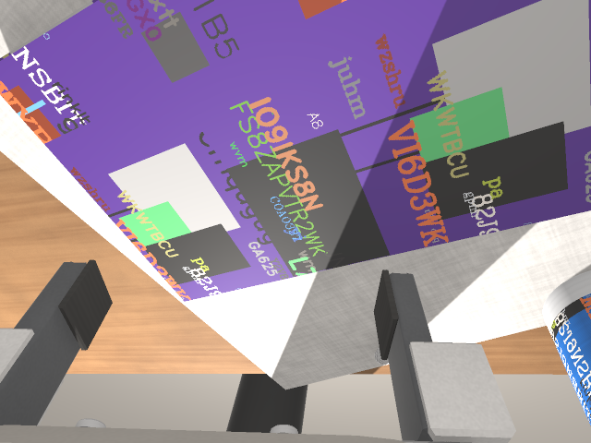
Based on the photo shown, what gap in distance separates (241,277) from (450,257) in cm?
12.7

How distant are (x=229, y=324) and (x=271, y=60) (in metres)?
0.21

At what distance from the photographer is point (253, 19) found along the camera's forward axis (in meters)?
0.15

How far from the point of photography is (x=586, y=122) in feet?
0.49

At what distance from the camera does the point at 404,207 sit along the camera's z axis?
18.8cm

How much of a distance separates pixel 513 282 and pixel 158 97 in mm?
226

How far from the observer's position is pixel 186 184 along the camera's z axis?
200 millimetres

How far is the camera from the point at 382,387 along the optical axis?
6.609 ft

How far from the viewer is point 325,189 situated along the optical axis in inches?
7.44

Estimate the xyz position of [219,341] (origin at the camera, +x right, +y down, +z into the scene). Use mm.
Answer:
(-63, 101, 323)

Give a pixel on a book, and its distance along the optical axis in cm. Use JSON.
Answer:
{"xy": [311, 125], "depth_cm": 16.9}

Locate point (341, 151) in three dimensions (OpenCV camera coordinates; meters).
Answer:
(0.021, -0.032, 0.175)

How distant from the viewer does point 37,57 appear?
6.68 inches

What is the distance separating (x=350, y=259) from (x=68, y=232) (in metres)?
0.19

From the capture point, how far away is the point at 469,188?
176 millimetres
